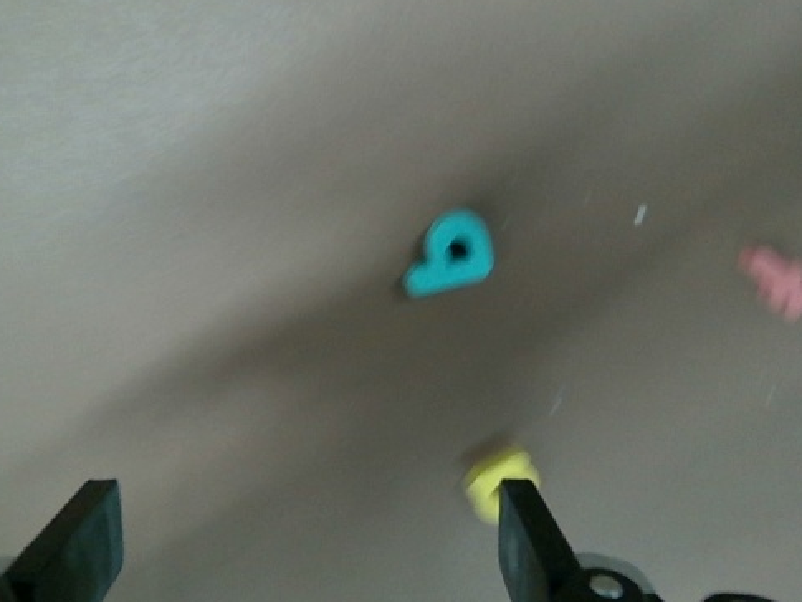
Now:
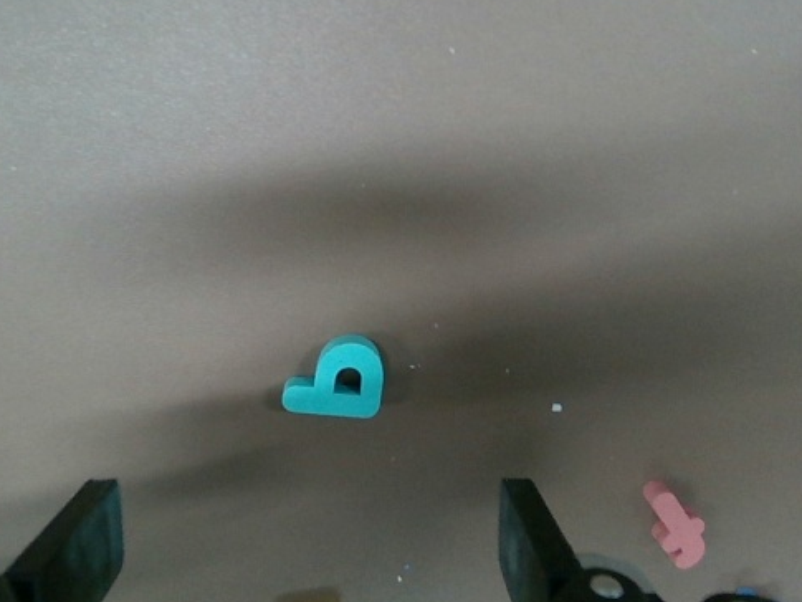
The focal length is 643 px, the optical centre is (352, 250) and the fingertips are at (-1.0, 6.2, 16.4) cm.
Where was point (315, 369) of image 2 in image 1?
[427, 251]
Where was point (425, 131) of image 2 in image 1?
[450, 15]
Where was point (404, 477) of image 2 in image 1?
[532, 317]
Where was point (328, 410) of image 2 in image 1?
[448, 282]
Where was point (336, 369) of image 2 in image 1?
[446, 244]
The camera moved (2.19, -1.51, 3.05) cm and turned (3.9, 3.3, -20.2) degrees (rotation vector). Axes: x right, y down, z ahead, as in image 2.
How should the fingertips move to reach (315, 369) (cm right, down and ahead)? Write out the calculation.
Match in image 1: (427, 251)
Lens distortion: small
Corrected for the turn = (427, 251) rotated by (-3.9, -3.3, 20.2) degrees = (378, 313)
Disparity in x = 378 − 315 = 63 px
Pixels from centre = 378 − 352 = 26 px
Depth = (focal length × move right − pixels from centre × move ahead) ÷ disparity = (643 × 2.19 − 26 × 3.05) ÷ 63 = (1408.17 − 79.3) ÷ 63 = 1328.87 ÷ 63 = 21.1 cm
Right of the camera = (x − centre x) × depth ÷ focal length = (315 − 352) × 21.1 ÷ 643 = -1.2 cm
Down from the camera = (y − centre y) × depth ÷ focal length = (369 − 250) × 21.1 ÷ 643 = 3.9 cm
Offset = (right, down, depth) − fingertips = (-1.2, 3.9, 21.1) − (-1.0, 6.2, 16.4) = (-0.2, -2.3, 4.7) cm
Between the fingers? no
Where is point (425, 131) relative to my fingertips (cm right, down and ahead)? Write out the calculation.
Match in image 1: (450, 15)
Lens distortion: small
Corrected for the turn = (450, 15) rotated by (-3.9, -3.3, 20.2) degrees = (477, 105)
Disparity in x = 477 − 425 = 52 px
Pixels from centre = 477 − 352 = 125 px
Depth = (focal length × move right − pixels from centre × move ahead) ÷ disparity = (643 × 2.19 − 125 × 3.05) ÷ 52 = (1408.17 − 381.25) ÷ 52 = 1026.92 ÷ 52 = 19.7 cm
Right of the camera = (x − centre x) × depth ÷ focal length = (425 − 352) × 19.7 ÷ 643 = 2.2 cm
Down from the camera = (y − centre y) × depth ÷ focal length = (131 − 250) × 19.7 ÷ 643 = -3.6 cm
Offset = (right, down, depth) − fingertips = (2.2, -3.6, 19.7) − (-1.0, 6.2, 16.4) = (3.2, -9.8, 3.3) cm
Between the fingers? no
